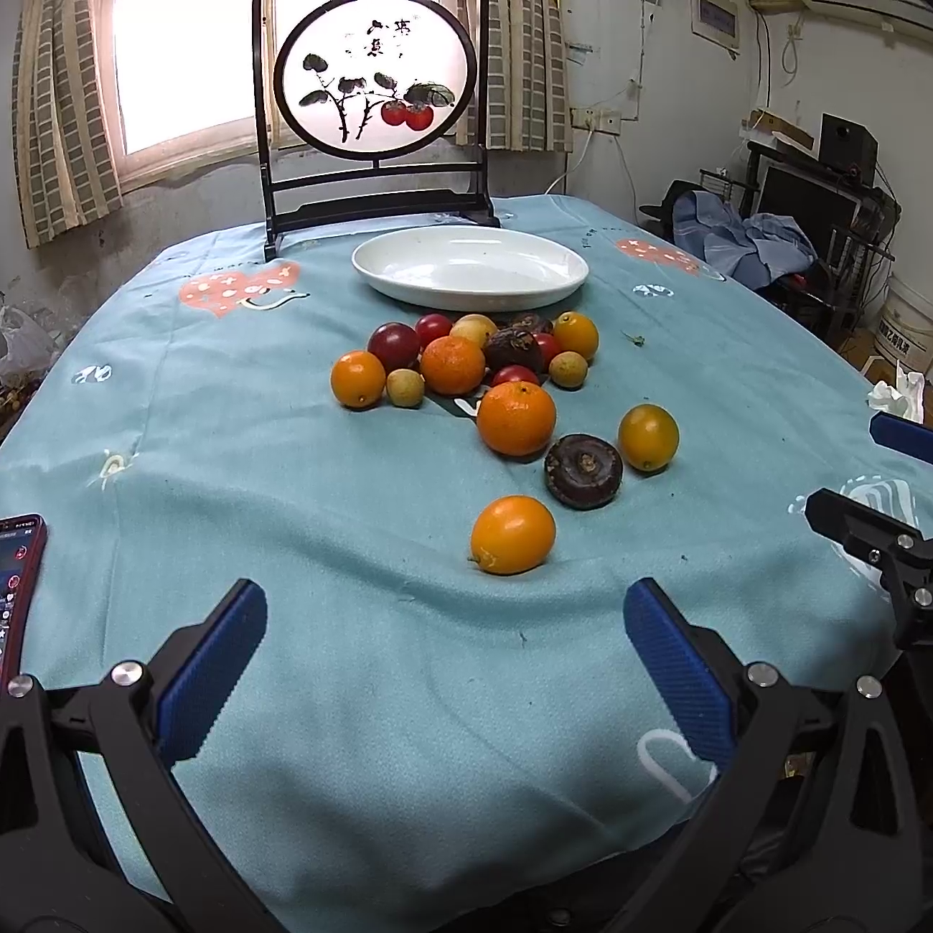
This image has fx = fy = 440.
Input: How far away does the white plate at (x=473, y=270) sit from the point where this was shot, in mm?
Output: about 478 mm
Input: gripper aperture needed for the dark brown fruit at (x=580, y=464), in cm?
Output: about 4.3 cm
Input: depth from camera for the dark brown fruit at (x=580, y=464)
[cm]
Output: about 22.6 cm
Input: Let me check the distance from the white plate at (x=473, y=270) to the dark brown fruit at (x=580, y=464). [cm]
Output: about 33.5 cm
